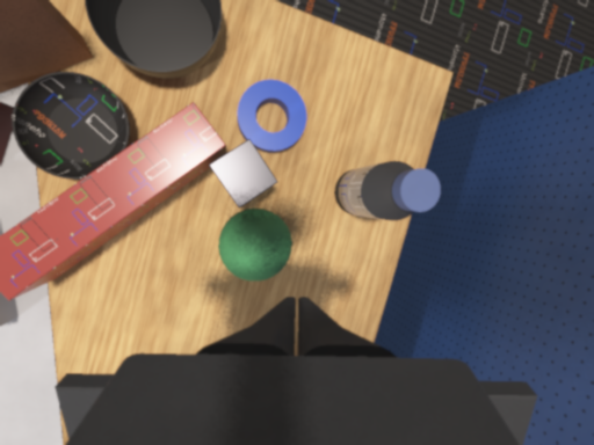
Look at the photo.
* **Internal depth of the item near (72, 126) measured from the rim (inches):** 0.9 inches
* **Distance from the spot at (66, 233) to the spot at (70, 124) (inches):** 4.4 inches
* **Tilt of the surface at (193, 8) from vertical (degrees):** 90 deg
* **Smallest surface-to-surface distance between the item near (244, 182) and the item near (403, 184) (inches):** 2.7 inches
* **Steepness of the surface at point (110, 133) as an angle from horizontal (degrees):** 1 deg
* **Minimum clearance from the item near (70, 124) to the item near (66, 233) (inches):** 0.2 inches
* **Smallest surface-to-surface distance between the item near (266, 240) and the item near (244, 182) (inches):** 0.2 inches
